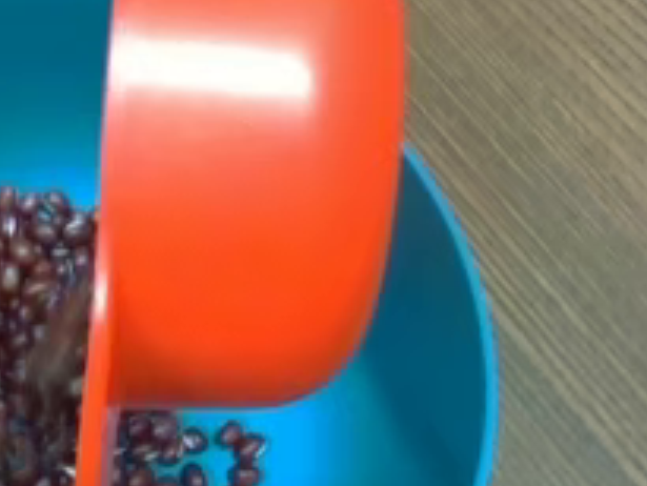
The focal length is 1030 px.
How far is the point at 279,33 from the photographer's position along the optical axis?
0.319 ft

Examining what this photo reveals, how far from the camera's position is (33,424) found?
0.228 metres

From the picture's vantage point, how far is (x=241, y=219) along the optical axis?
0.314 feet

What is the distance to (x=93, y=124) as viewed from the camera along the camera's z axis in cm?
25.6

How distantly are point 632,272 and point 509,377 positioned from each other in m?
0.062

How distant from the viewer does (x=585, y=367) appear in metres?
0.340

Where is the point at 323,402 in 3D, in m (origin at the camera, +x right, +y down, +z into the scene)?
(-0.001, 0.039, 0.253)

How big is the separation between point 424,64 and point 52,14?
181mm

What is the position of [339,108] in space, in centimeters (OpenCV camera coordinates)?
(0.1, -1.2, 9.8)

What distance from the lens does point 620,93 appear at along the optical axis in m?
0.402

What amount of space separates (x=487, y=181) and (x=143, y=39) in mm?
280

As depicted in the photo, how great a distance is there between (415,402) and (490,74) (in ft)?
0.633

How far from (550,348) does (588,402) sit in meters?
0.020

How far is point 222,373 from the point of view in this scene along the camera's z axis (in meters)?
0.103

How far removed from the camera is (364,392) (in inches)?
9.52

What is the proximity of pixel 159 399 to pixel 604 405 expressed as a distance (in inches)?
9.95

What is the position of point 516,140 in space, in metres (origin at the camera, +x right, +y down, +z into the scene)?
(0.064, -0.035, 0.378)

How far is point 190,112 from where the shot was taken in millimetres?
94
